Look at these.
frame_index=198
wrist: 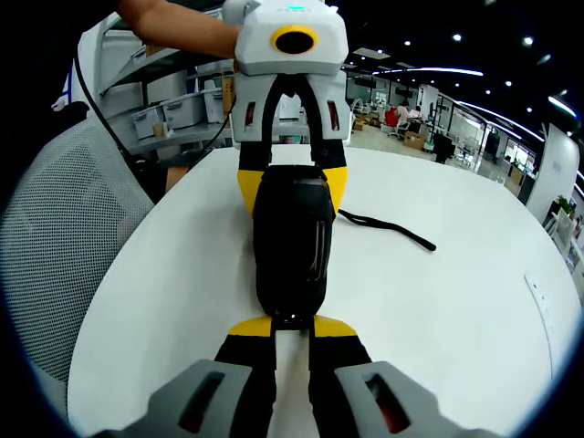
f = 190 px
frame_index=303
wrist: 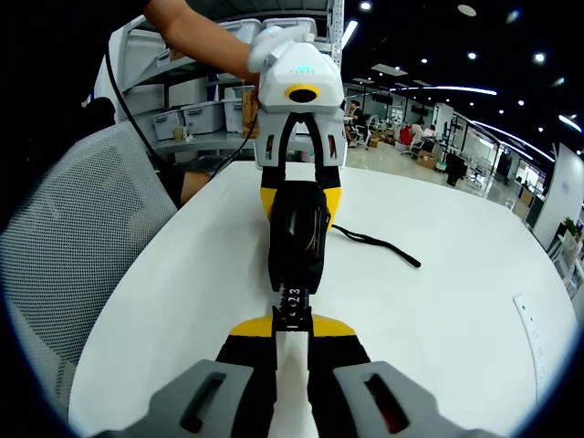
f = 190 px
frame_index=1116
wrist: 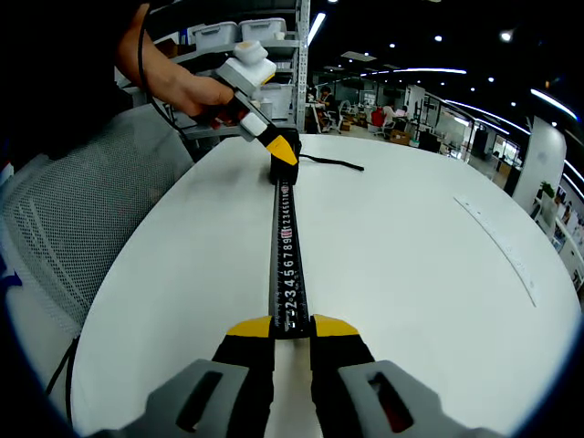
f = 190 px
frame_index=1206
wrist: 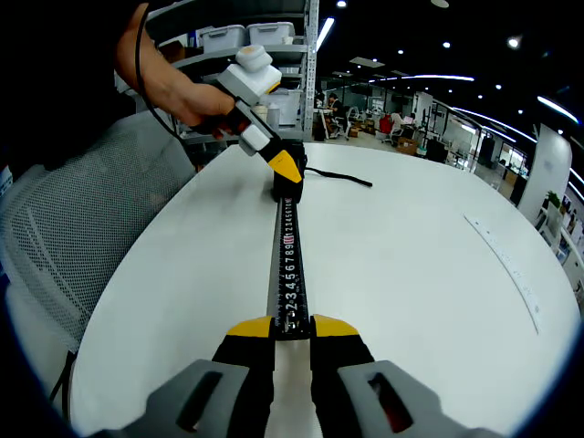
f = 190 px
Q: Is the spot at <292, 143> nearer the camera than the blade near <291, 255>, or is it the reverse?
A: the blade near <291, 255>
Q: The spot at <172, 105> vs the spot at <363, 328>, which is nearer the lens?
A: the spot at <363, 328>
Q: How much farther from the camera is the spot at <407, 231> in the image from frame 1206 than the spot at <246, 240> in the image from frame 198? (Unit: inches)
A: 2.1 inches
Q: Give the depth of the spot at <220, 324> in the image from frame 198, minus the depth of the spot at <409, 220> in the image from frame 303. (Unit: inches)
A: -7.1 inches
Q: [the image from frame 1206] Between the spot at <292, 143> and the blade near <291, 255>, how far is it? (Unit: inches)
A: 6.8 inches
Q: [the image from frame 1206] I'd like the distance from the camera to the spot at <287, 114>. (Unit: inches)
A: 43.3 inches
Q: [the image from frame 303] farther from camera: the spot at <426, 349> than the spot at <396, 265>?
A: no
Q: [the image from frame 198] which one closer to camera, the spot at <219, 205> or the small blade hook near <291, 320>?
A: the small blade hook near <291, 320>
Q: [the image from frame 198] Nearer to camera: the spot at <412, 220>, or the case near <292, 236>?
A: the case near <292, 236>
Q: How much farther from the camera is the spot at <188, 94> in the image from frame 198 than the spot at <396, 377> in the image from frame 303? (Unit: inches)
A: 33.2 inches
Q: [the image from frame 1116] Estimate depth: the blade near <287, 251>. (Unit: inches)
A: 6.8 inches
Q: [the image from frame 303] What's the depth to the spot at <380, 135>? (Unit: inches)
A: 188.0 inches
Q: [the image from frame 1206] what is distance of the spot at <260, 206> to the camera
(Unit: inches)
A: 10.8 inches
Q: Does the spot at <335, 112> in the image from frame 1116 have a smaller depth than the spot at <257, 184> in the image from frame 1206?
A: no
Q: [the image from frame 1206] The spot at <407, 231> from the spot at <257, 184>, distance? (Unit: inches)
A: 10.1 inches
